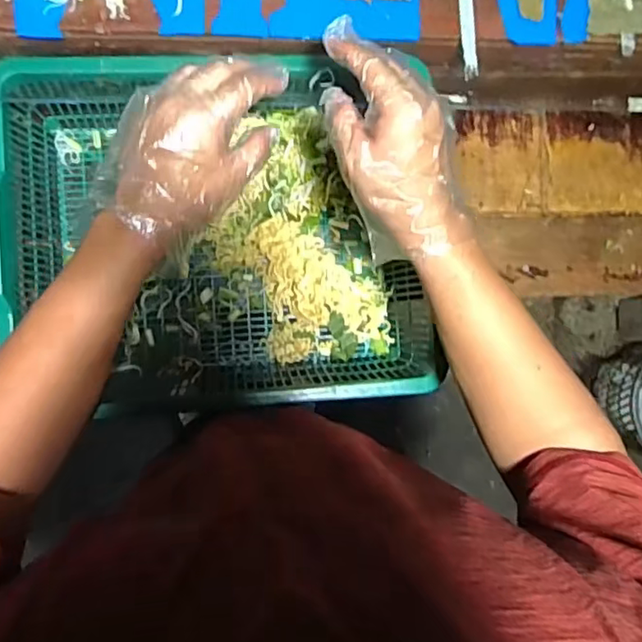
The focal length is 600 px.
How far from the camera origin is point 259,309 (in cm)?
62.3

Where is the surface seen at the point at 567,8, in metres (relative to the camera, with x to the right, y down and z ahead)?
(0.221, -0.280, 0.535)

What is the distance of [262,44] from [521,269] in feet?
1.187

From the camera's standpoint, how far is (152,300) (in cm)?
60.1

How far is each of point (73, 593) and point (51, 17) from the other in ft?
1.401

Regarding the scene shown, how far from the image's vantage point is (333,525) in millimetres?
300

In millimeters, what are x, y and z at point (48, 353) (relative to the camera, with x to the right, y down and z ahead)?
(-177, 21, 388)

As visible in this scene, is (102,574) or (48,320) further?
(48,320)

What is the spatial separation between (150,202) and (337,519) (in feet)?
0.750

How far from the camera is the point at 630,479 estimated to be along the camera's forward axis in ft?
1.252

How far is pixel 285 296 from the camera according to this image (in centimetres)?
60.7

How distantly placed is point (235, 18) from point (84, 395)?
32.5 cm

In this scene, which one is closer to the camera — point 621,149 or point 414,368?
point 414,368

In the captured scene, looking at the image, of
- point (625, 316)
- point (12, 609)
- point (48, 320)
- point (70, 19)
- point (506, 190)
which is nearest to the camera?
point (12, 609)

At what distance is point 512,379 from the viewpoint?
0.424m

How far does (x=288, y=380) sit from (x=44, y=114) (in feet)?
1.153

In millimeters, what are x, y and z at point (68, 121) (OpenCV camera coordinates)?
(-248, -196, 581)

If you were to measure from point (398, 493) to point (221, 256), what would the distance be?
34.6 cm

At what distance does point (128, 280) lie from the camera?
398 mm

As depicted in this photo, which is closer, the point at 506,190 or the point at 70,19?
the point at 70,19

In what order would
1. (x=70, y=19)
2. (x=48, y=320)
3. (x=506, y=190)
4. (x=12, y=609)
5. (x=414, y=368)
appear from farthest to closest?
1. (x=506, y=190)
2. (x=414, y=368)
3. (x=70, y=19)
4. (x=48, y=320)
5. (x=12, y=609)

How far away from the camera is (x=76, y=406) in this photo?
40.5 centimetres

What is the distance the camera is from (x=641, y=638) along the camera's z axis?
0.239 meters
